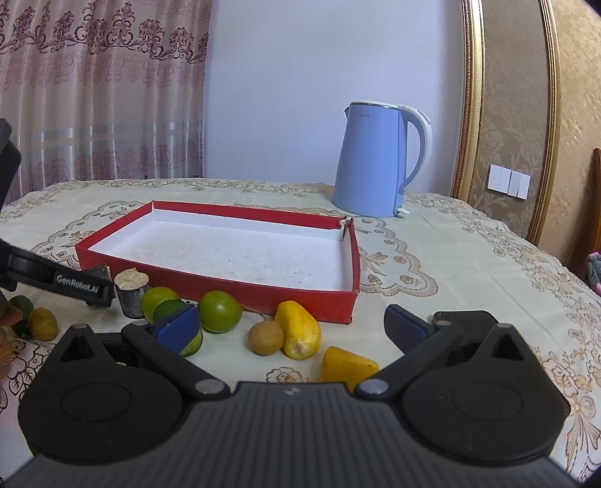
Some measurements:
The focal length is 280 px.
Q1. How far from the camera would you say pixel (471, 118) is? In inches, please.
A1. 29.2 inches

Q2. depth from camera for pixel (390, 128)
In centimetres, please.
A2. 48.4 centimetres

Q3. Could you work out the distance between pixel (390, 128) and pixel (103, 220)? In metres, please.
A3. 0.556 metres

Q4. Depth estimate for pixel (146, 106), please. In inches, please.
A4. 41.1 inches

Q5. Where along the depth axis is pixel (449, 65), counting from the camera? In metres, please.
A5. 0.791 metres

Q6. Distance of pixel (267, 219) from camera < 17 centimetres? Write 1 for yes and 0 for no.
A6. 0

